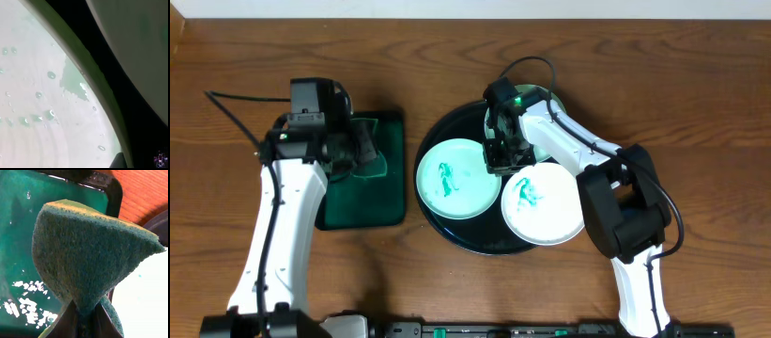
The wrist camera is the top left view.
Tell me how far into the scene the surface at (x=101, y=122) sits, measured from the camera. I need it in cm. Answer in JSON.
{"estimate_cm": 9.7}
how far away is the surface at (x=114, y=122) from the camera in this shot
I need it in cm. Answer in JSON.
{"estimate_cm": 9.2}
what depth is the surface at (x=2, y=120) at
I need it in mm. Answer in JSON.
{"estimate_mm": 120}
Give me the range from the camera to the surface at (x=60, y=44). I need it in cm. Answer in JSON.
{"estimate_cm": 9.0}
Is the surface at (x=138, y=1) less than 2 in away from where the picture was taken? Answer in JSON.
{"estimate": false}
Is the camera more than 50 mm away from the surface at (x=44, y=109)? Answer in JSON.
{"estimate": true}
